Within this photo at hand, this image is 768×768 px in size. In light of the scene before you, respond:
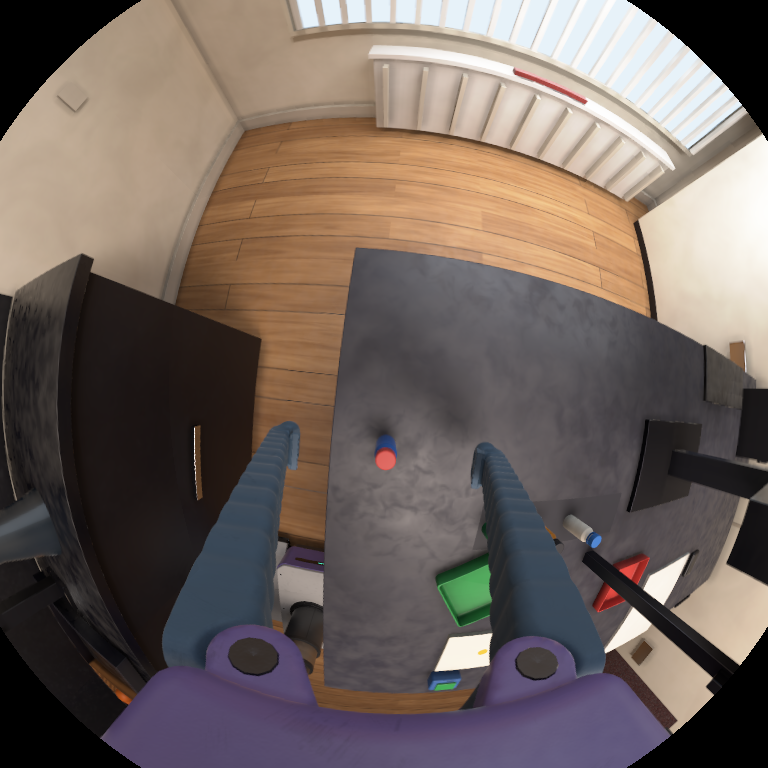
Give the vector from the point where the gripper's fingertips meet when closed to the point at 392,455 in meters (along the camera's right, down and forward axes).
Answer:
(0.006, -0.003, -0.013)

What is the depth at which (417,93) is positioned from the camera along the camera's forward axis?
815 mm

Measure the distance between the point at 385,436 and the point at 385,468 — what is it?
0.246 feet

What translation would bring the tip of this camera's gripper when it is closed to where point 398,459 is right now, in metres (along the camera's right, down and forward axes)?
(0.017, 0.026, 0.073)

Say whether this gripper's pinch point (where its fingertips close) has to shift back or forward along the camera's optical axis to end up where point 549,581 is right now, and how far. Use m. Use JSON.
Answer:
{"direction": "back", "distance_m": 0.234}

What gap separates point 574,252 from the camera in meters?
1.126

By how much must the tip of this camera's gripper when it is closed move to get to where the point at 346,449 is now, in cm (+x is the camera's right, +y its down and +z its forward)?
(-5.4, 1.3, 7.3)

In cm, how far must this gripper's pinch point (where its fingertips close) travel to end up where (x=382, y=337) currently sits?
15.9

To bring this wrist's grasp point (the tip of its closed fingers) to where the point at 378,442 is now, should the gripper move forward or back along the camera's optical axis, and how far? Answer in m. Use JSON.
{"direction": "forward", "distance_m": 0.037}

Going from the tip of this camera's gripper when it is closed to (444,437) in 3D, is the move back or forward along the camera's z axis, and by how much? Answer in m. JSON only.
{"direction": "forward", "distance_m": 0.072}

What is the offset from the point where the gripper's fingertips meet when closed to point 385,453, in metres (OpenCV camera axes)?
(-0.001, -0.005, -0.013)

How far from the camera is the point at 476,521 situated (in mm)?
363

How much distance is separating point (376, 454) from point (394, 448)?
2.6 cm

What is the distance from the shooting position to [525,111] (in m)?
0.767

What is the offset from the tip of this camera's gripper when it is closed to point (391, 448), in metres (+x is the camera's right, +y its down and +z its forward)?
(0.006, -0.005, 0.009)

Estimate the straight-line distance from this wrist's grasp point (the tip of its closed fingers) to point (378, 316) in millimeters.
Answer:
186

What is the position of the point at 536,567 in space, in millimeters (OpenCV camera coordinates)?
(51, 61, 67)

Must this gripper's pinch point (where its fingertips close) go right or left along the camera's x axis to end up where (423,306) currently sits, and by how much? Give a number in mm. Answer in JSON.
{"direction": "right", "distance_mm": 52}

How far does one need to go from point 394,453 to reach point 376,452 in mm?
24

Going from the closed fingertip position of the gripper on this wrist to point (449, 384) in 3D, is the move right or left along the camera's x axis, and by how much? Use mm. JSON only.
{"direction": "right", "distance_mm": 87}
